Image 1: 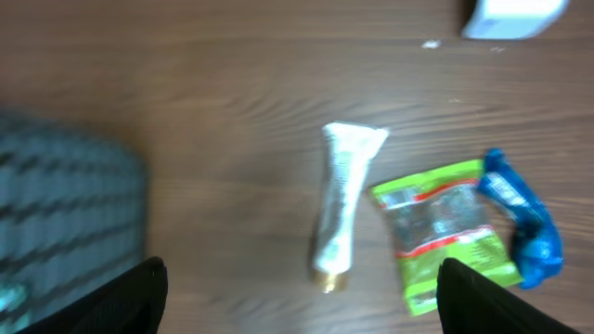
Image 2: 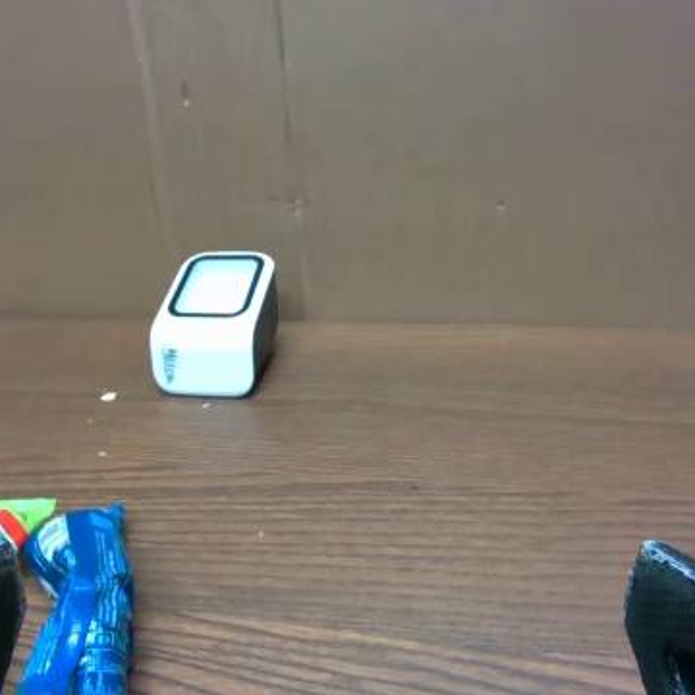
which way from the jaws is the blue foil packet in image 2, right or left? Left
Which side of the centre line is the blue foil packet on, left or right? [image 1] Right
